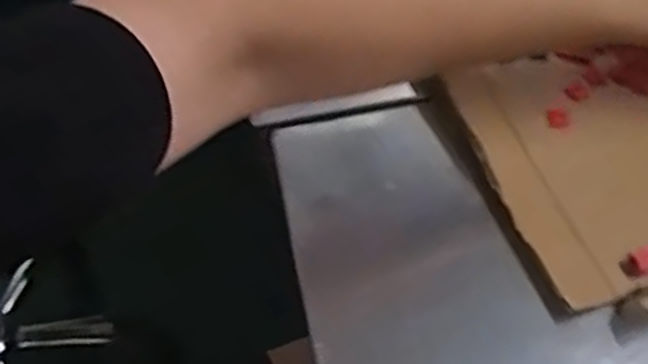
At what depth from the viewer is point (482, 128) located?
1.676 feet

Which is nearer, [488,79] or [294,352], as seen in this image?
[488,79]

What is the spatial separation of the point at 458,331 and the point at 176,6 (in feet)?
0.750

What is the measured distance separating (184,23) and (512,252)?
22.6cm

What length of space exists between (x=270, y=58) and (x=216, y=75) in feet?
0.088

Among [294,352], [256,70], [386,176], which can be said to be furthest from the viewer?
[294,352]

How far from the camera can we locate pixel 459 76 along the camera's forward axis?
525 mm

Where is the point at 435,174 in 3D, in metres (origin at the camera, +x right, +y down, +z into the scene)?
(0.071, -0.005, 0.511)

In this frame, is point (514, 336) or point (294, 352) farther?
point (294, 352)

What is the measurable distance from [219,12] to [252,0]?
0.056ft

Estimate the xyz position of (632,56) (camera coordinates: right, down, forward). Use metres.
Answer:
(0.223, -0.090, 0.554)

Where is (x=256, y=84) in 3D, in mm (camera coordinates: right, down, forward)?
(-33, -49, 412)

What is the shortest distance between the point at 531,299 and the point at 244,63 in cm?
20.7

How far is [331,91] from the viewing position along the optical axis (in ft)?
1.453

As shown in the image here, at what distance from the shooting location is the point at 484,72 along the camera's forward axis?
535 millimetres

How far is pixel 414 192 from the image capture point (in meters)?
0.505

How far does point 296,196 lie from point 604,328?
202 mm

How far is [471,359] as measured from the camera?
1.445 feet

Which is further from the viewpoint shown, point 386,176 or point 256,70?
point 386,176

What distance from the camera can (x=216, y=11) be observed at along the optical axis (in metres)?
0.396

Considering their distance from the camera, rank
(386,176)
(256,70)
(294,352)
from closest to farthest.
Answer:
(256,70), (386,176), (294,352)

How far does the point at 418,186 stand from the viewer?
0.508 m

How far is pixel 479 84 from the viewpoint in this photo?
53.0 centimetres
